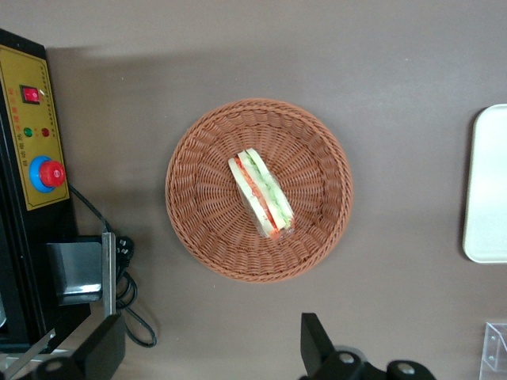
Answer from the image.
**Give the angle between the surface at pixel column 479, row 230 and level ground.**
1 deg

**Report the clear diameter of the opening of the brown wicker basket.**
27.5 cm

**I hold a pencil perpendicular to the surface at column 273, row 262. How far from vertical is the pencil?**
51 deg

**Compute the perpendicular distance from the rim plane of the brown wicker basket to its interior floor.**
4.1 cm

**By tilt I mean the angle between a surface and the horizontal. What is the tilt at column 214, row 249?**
54 deg

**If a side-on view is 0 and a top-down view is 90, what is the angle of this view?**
80 deg

